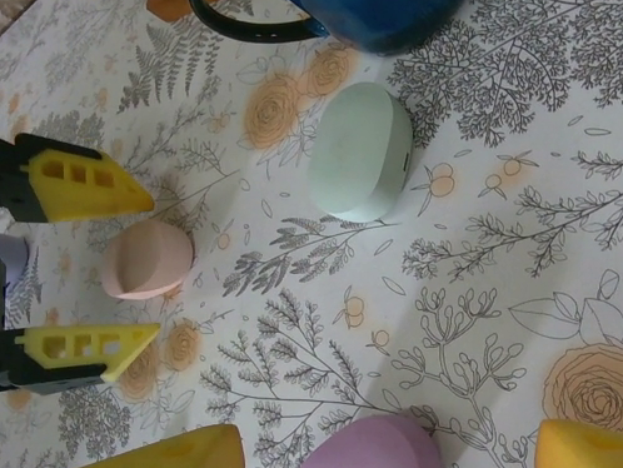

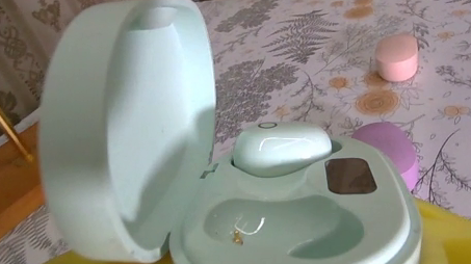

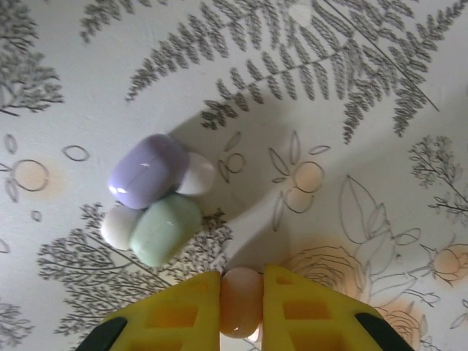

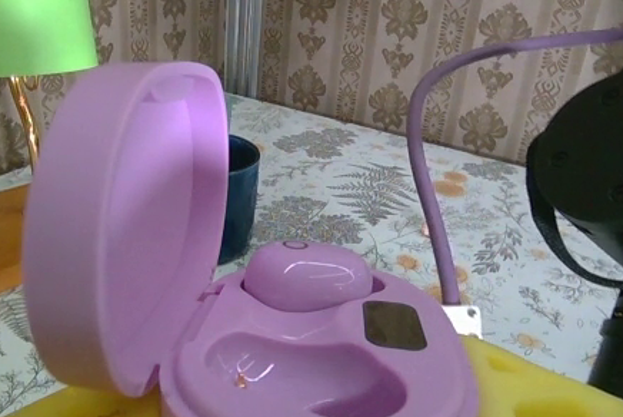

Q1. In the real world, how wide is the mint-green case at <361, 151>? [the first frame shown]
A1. Approximately 4.3cm.

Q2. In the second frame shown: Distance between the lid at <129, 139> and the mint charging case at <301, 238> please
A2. Approximately 3.3cm.

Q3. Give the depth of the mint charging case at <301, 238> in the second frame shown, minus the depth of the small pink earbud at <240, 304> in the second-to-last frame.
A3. -2.4cm.

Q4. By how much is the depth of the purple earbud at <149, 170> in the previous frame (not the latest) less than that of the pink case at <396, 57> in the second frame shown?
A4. 31.2cm.

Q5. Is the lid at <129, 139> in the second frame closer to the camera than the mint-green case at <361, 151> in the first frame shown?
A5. Yes.

